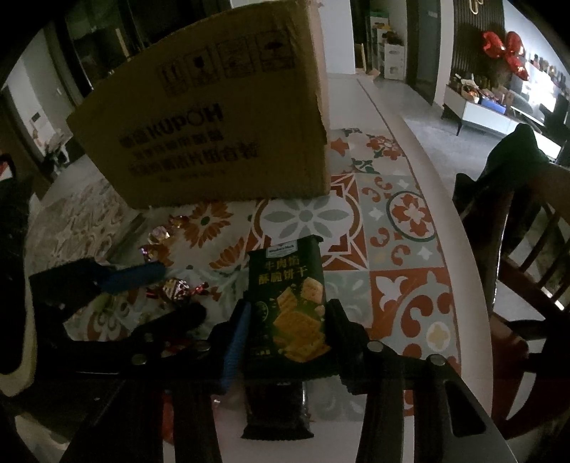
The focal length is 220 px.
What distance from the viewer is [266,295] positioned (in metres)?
0.119

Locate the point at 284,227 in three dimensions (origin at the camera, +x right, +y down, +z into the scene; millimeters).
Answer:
(-3, -14, 172)

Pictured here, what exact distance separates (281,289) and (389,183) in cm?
14.0

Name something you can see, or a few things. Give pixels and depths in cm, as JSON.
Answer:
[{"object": "dark green biscuit packet", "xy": [289, 296], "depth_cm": 11.4}, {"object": "cardboard box", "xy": [214, 128], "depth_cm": 12.5}]

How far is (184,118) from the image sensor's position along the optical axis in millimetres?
117

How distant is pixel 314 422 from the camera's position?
0.315 ft

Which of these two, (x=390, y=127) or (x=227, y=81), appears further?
(x=390, y=127)

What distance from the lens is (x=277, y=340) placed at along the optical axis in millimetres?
103

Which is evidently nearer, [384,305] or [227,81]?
[227,81]

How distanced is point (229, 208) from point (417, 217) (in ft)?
0.534

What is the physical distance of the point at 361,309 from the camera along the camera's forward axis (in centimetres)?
12.9

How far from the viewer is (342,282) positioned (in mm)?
141

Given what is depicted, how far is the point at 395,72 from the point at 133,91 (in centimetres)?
350.3

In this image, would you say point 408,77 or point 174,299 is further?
point 408,77

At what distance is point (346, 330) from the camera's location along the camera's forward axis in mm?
88

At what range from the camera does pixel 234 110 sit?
0.368ft

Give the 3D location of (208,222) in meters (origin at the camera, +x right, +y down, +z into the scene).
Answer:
(-0.072, -0.021, 0.189)

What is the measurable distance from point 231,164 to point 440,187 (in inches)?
7.39
